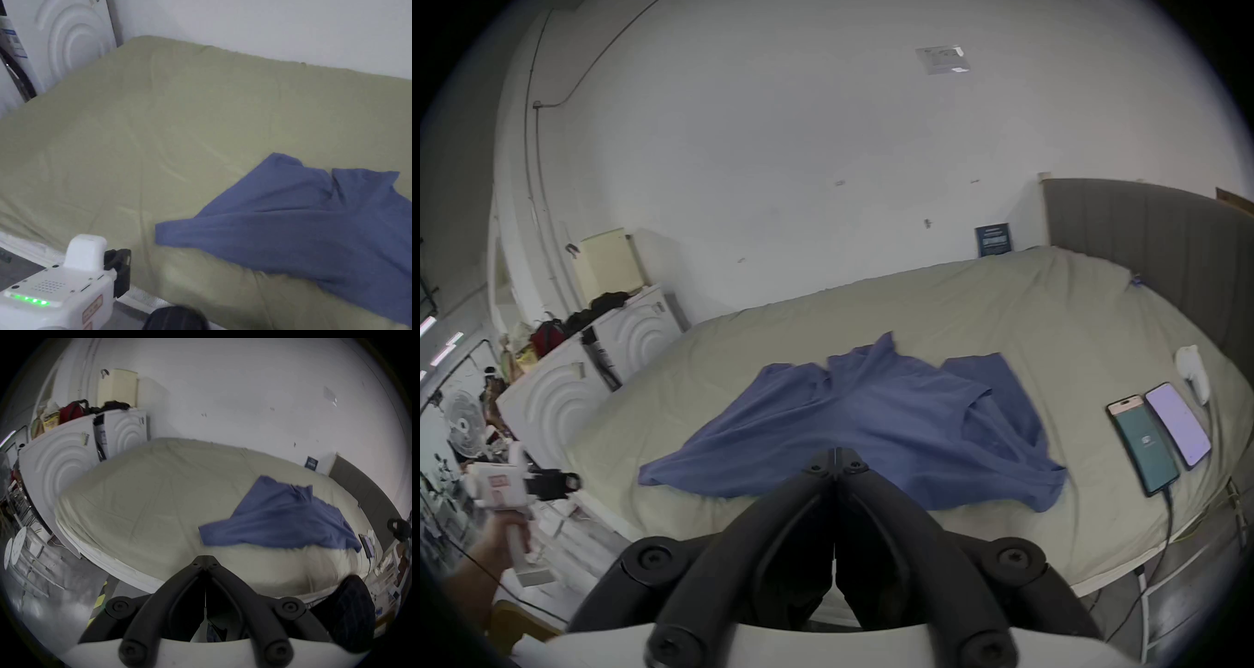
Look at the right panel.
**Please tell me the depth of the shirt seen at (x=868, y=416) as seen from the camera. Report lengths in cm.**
41.8cm.

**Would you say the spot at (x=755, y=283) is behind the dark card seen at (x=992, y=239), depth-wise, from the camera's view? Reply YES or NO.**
YES.

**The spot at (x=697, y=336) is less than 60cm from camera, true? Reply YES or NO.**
NO.

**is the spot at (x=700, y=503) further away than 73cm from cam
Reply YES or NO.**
NO.

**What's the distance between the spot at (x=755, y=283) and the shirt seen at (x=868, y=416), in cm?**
119.6cm.

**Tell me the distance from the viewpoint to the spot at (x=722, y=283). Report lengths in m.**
1.462m.

